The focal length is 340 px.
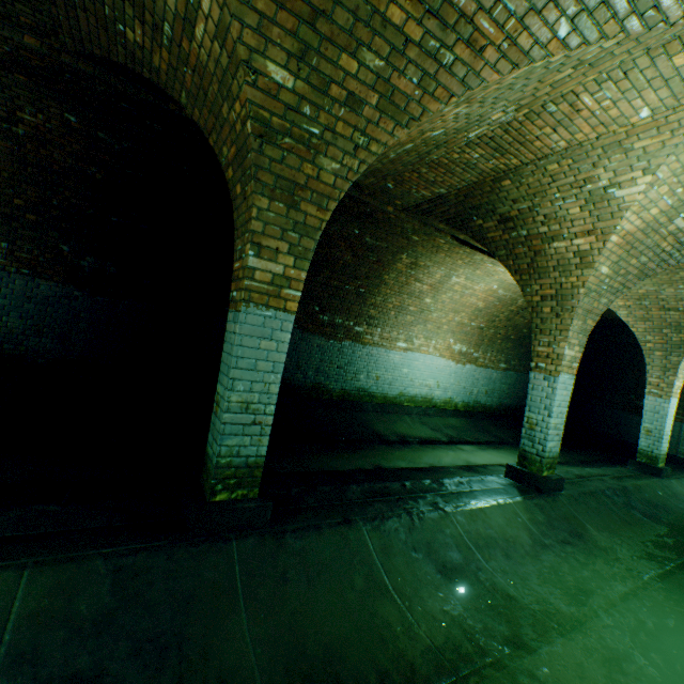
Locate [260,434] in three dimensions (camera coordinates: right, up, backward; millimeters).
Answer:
(-708, -801, -2963)

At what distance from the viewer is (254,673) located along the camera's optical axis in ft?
6.63

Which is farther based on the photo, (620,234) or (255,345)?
(620,234)

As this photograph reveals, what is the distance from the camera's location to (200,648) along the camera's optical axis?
2074 mm

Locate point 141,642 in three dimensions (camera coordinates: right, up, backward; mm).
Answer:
(-1172, -1759, -2000)

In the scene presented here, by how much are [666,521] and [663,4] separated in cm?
734

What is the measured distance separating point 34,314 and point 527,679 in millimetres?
8063

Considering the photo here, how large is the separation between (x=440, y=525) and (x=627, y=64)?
4.59 meters

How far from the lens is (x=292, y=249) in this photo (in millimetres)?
2900

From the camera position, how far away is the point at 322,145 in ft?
8.89

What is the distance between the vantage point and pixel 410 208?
6.24 m

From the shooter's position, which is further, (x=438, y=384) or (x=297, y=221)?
(x=438, y=384)

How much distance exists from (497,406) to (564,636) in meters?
10.6

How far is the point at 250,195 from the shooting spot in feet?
8.88

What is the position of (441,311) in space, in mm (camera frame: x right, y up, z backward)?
(3063, 934, -10484)

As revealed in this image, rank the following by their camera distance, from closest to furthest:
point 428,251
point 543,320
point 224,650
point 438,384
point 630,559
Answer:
point 224,650, point 630,559, point 543,320, point 428,251, point 438,384

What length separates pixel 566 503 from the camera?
17.1 ft

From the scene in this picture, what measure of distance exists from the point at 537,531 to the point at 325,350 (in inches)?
229

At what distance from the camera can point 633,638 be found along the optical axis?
3.13 meters

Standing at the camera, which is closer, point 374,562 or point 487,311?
point 374,562

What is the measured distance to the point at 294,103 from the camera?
248cm

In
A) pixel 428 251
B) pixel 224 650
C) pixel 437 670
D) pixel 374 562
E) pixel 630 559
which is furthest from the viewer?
pixel 428 251

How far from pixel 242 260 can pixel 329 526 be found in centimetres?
254
